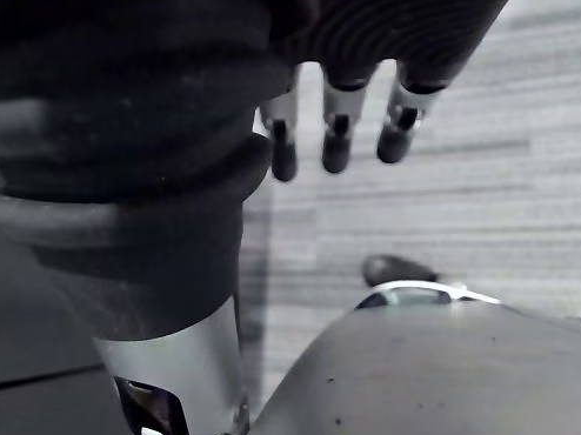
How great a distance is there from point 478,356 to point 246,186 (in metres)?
0.09

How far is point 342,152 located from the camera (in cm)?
17.4

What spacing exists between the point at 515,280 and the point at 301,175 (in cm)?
37.8

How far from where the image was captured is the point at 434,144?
0.57 metres

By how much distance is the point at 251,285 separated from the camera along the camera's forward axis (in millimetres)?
636

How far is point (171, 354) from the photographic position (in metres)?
0.07

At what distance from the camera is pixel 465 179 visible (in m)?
0.55

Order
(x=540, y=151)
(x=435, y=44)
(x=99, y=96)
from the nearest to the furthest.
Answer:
(x=99, y=96) < (x=435, y=44) < (x=540, y=151)

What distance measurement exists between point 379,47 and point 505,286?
545mm

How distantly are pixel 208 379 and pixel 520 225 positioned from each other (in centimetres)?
57.3

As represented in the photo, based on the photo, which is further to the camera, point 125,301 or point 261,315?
point 261,315

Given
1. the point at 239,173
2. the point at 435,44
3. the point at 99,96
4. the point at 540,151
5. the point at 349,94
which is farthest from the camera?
the point at 540,151

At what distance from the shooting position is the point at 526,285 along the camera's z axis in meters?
0.51

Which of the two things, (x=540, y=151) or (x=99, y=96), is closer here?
(x=99, y=96)

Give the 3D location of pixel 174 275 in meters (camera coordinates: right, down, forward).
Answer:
(-0.021, 0.011, 0.066)

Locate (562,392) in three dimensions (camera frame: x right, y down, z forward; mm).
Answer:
(72, 46, 91)

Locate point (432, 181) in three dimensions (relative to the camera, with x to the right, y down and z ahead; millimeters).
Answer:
(231, -59, 566)

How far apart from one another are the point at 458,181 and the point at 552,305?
22.3cm

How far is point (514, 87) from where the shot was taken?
549 mm

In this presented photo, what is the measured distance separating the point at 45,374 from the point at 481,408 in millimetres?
319

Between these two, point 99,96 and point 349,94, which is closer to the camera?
point 99,96

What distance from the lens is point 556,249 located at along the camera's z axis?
1.655 feet

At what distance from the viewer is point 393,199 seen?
1.905 ft
